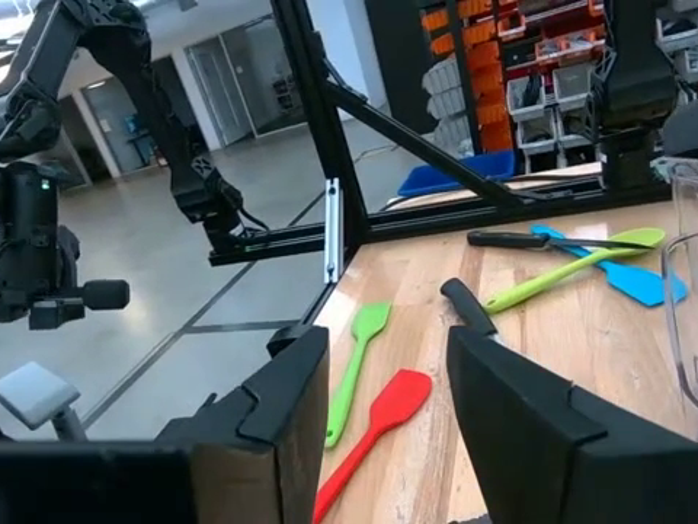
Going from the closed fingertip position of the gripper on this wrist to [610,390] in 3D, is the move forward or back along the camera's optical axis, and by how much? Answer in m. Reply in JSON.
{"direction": "forward", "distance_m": 0.225}

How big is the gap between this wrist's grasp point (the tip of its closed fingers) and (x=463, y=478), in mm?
241

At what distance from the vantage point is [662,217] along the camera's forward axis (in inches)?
20.48

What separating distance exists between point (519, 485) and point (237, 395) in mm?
45

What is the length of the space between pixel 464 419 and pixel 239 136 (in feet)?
18.324

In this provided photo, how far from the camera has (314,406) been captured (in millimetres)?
81

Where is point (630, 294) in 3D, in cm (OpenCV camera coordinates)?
(24.7, 2.9, 41.4)

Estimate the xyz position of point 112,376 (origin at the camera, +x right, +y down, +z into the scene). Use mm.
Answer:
(-1194, 576, 2334)

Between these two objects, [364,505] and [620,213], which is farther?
[620,213]

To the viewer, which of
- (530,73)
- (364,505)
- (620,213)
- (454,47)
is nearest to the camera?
(364,505)

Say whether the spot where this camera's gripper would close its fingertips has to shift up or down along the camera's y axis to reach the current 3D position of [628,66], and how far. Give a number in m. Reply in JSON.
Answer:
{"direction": "up", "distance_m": 0.225}

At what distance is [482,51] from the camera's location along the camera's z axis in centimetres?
229.4

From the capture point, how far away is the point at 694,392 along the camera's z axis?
0.312m

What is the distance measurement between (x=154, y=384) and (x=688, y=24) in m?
2.594

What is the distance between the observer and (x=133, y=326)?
2.790 m

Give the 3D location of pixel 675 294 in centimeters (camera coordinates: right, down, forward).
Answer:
(27.9, 2.8, 40.2)

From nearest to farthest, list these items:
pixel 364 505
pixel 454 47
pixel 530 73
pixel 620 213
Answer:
pixel 364 505, pixel 620 213, pixel 530 73, pixel 454 47

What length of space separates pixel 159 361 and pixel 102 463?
251.4 cm

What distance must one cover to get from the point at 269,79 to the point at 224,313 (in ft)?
11.173

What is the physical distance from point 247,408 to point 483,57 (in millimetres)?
2553

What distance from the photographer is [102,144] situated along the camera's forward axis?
4969mm

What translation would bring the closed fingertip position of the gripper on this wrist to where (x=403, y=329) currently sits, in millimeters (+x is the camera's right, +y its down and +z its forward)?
(46, 50, 367)

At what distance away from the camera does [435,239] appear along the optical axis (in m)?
0.647

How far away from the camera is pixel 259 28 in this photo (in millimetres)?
4896

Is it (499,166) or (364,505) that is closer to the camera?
(364,505)

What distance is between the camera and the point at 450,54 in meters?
2.465

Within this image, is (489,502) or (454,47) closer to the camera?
(489,502)
